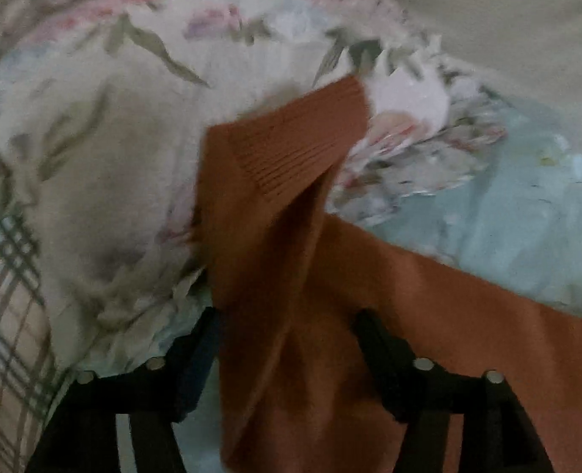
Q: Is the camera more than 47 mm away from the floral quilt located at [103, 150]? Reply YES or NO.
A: YES
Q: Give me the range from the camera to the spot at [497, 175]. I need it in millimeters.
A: Roughly 154 mm from the viewpoint.
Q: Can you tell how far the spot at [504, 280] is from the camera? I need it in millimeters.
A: 119 mm.
